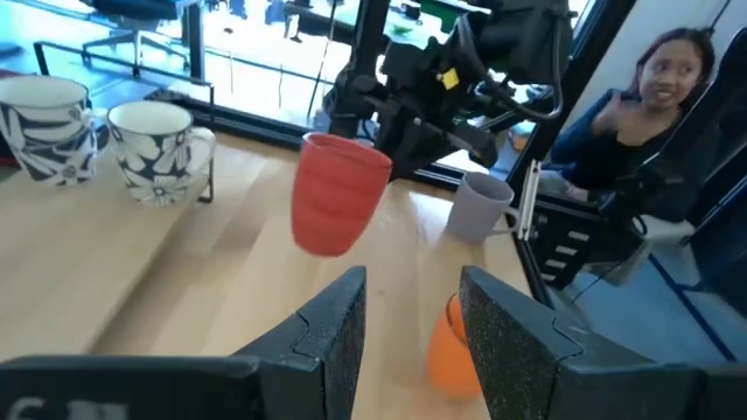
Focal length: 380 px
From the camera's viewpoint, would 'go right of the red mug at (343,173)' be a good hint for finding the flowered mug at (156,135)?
no
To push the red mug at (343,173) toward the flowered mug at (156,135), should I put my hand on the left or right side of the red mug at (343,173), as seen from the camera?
right
